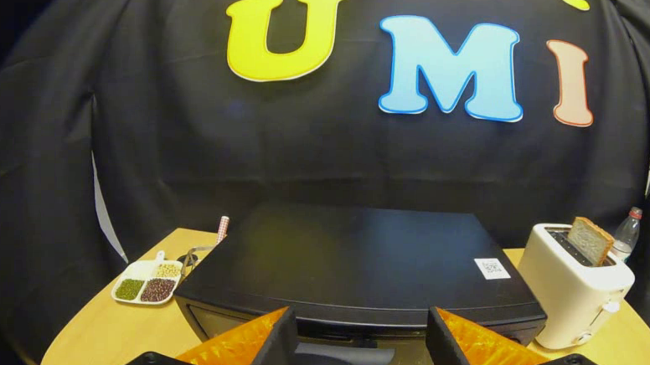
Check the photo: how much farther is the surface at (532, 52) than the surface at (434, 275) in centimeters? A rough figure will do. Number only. 28
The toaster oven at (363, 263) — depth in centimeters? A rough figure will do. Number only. 25
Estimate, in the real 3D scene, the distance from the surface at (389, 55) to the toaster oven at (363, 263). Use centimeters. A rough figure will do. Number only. 56
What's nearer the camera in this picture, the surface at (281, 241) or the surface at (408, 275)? surface at (408, 275)
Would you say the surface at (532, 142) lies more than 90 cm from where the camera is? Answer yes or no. no
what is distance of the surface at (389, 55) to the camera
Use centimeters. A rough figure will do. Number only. 58
